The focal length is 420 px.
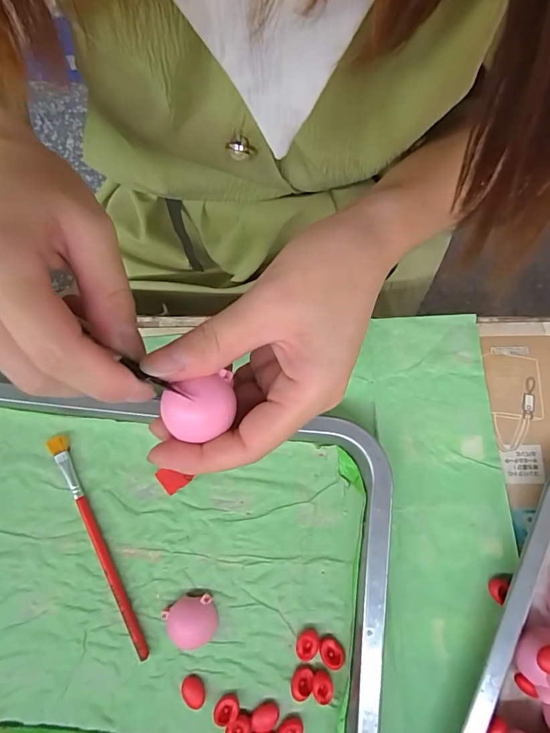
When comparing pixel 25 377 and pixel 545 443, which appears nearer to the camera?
pixel 25 377

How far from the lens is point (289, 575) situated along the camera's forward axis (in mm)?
252

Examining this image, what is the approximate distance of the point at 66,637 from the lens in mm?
250

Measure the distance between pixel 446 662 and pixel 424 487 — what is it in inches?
3.81

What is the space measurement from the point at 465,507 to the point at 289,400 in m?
0.168

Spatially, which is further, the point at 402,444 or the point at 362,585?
the point at 402,444

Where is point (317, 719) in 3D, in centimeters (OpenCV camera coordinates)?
(2.4, 19.8, 23.6)

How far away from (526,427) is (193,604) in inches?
9.09

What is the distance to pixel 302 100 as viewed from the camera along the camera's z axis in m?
0.163

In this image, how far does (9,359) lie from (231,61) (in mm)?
135

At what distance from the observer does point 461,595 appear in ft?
0.819

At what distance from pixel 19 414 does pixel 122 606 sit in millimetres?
138

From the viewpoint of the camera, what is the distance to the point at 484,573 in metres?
0.250

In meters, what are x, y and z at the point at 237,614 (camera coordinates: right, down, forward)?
(-0.022, 0.147, 0.250)

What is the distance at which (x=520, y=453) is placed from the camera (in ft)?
0.867

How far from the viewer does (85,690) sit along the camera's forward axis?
9.63 inches

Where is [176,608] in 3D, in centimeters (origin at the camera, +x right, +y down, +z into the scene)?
(-5.7, 14.1, 24.5)

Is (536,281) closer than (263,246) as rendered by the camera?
No

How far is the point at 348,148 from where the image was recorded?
220mm

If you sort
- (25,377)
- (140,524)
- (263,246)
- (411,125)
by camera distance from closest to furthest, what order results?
(25,377) < (411,125) < (140,524) < (263,246)

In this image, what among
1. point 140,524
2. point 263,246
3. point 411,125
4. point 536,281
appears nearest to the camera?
point 411,125

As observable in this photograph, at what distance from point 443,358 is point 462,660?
0.177 m

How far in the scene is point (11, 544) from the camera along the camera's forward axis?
0.859 ft
